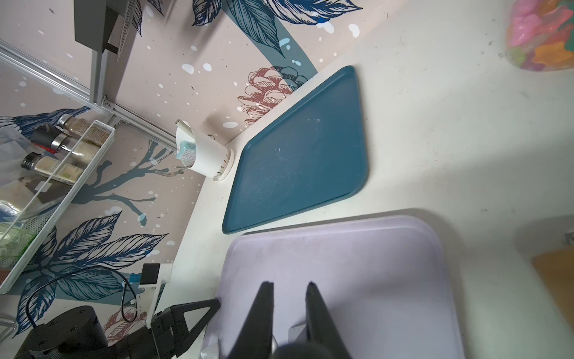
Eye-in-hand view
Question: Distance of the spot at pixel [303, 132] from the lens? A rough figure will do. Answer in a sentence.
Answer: Looking through the camera, the spot at pixel [303, 132] is about 42 centimeters away.

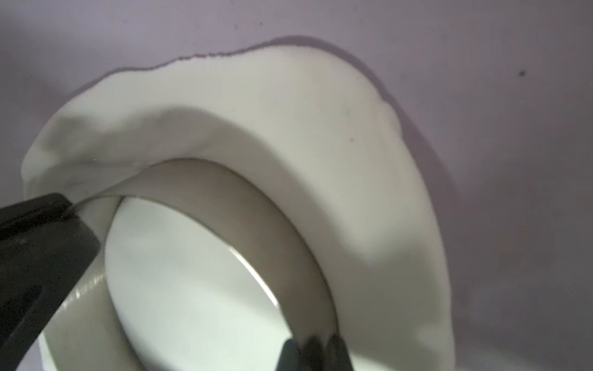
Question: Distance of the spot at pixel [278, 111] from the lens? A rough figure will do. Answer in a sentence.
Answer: Looking through the camera, the spot at pixel [278, 111] is about 8 centimeters away.

